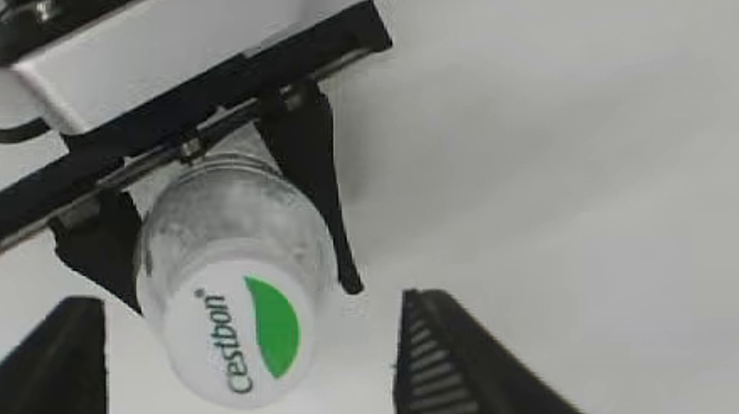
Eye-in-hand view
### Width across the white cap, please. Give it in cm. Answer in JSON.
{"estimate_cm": 2.9}

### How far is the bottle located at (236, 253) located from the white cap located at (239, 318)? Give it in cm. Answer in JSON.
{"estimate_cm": 1.2}

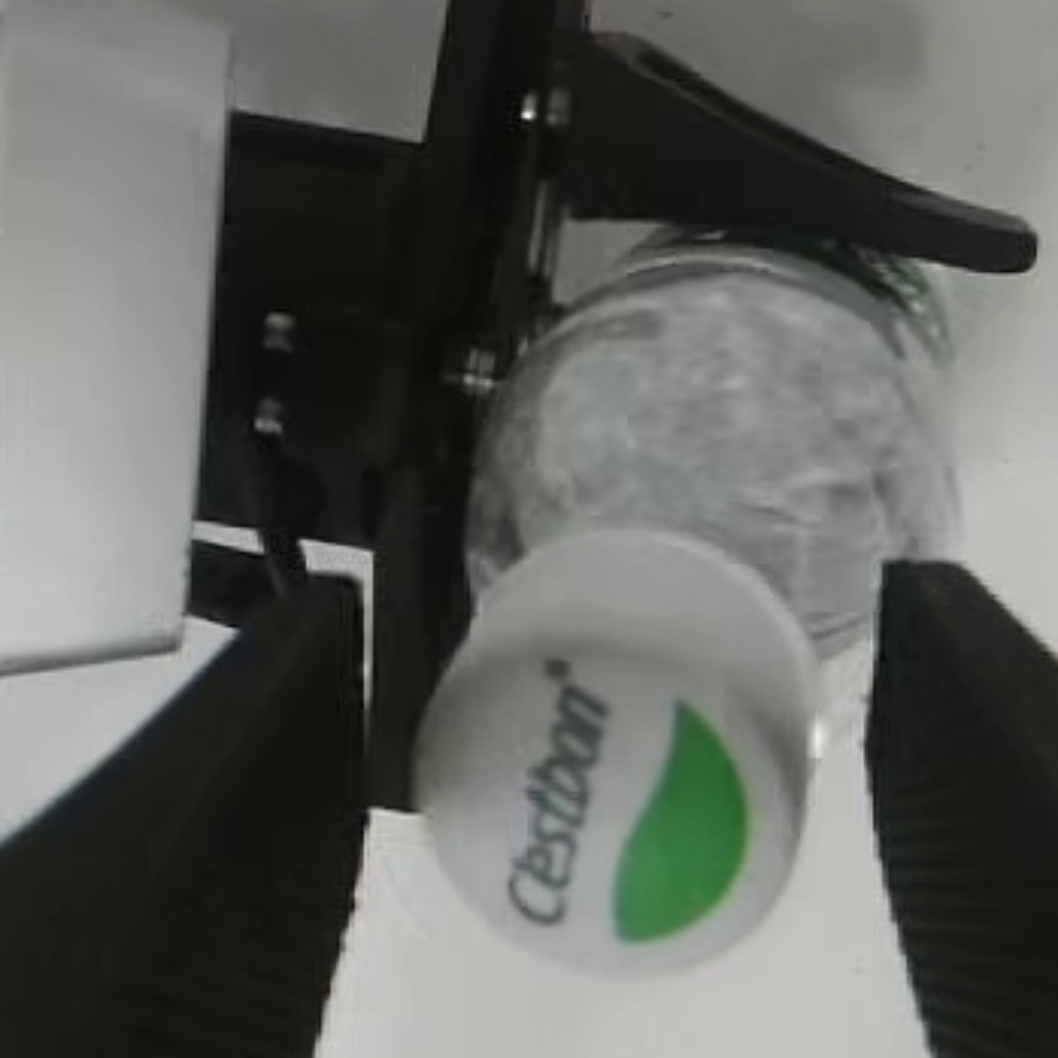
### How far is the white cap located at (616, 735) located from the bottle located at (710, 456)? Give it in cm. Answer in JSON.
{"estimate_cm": 5.7}

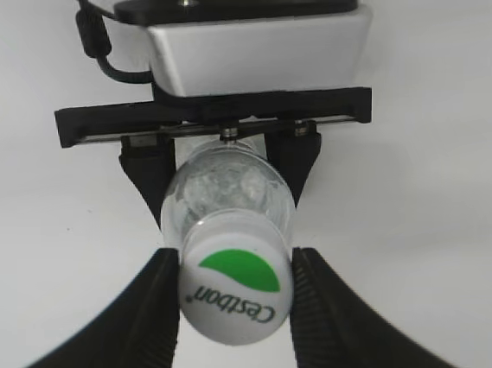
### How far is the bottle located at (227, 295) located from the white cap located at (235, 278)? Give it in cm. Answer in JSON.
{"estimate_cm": 0.5}

